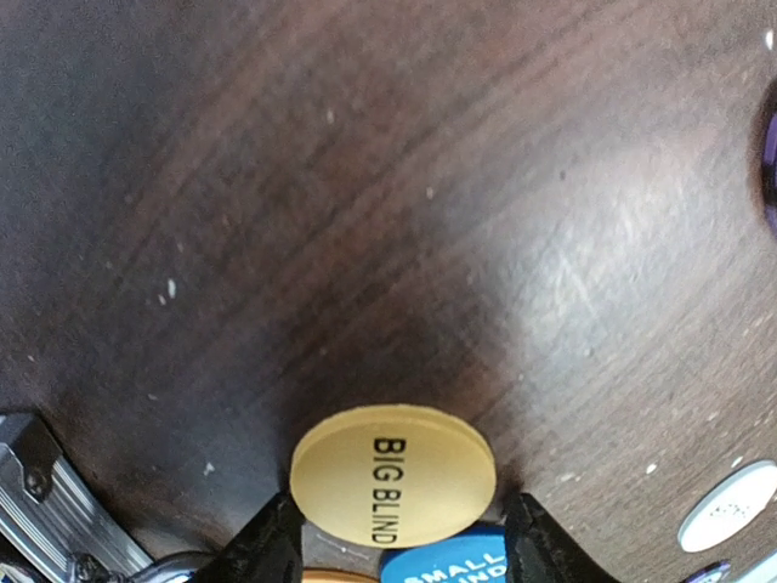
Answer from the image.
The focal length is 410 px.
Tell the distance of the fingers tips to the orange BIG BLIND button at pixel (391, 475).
About 2 centimetres.
